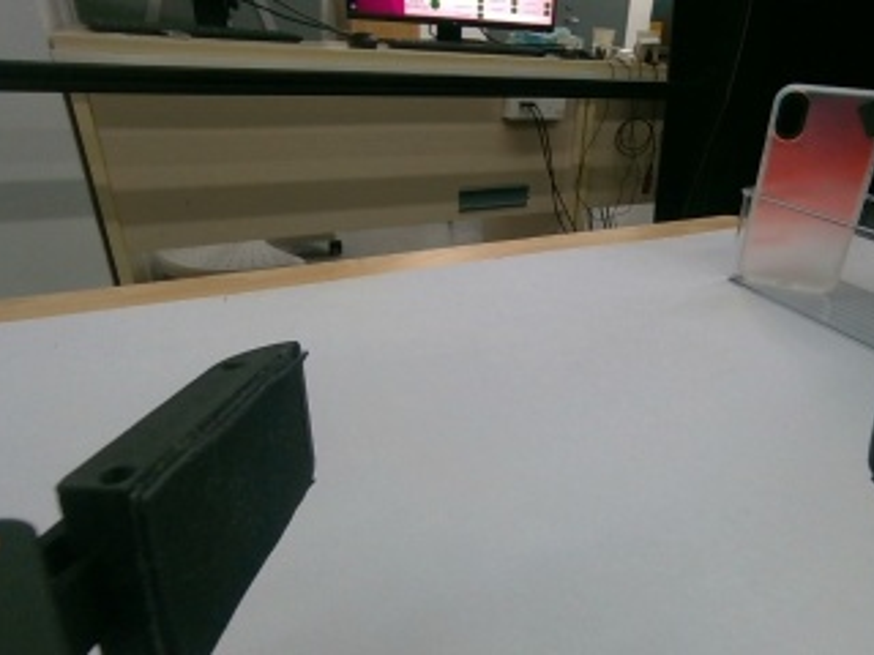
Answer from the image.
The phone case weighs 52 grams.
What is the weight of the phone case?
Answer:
The phone case weighs 52 grams.
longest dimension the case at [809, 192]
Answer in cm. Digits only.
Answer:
14.0
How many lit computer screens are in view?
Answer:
There is one lit computer screen.
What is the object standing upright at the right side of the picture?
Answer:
It is a phone case with a red and clear fade.
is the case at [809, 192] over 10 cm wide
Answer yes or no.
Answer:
No
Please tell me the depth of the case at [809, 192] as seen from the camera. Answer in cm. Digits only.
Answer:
42.4
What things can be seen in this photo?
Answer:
There is a phone case on a wire rack, a white-topped table, a black gripper finger, a computer monitor on a desk, and some hanging cables.
